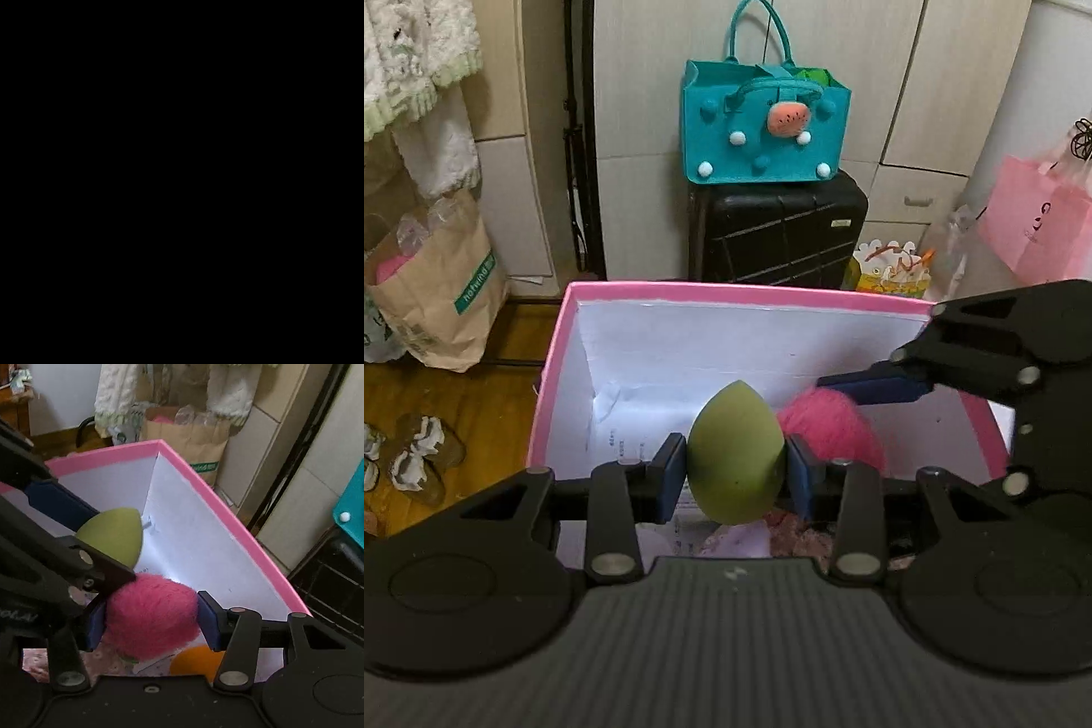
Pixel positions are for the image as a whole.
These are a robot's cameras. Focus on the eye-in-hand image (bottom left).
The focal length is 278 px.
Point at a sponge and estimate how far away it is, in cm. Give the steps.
Pixel: (114, 533)
Edges: (94, 516), (142, 544)
Span in pixels = sqrt((142 - 94)^2 + (544 - 516)^2) = 56 px
Real span: about 3.0 cm
Distance = focal length * real span / span in pixels = 278 * 3.0 / 56 = 14.9 cm
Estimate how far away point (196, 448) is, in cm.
91.0
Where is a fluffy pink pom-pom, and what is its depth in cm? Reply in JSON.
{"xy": [151, 617], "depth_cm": 13.1}
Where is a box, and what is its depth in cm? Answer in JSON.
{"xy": [192, 479], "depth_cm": 20.2}
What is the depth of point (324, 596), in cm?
62.8
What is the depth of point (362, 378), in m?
0.48
